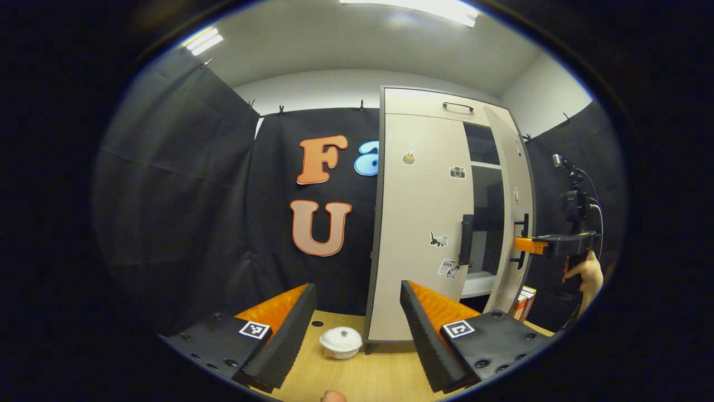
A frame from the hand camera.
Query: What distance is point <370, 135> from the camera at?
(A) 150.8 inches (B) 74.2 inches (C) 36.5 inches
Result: C
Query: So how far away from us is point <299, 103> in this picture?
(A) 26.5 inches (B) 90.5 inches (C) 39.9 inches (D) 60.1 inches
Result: D
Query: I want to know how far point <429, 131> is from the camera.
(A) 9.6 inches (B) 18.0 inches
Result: B
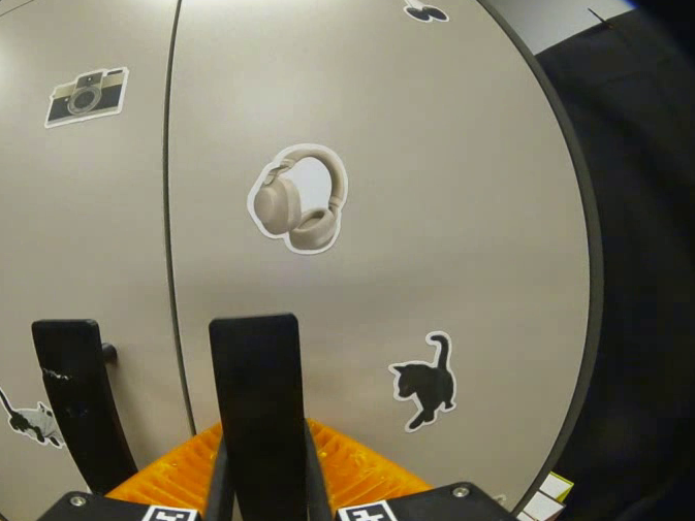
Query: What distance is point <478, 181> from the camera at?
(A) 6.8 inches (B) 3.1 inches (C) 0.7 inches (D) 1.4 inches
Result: A
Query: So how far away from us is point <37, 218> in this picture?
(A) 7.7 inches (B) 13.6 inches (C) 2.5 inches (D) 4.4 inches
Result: D
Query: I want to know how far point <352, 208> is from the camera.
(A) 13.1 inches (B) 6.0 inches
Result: B
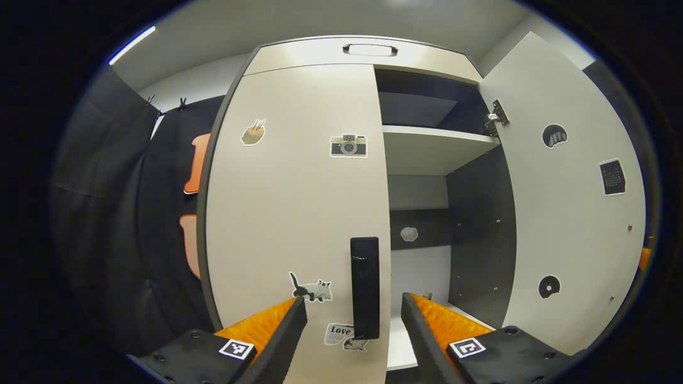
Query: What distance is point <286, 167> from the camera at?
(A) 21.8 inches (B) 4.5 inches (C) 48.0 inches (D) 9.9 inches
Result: D
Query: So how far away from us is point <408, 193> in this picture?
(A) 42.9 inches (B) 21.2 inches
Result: B
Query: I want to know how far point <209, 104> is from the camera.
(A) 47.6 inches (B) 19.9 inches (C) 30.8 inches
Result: C
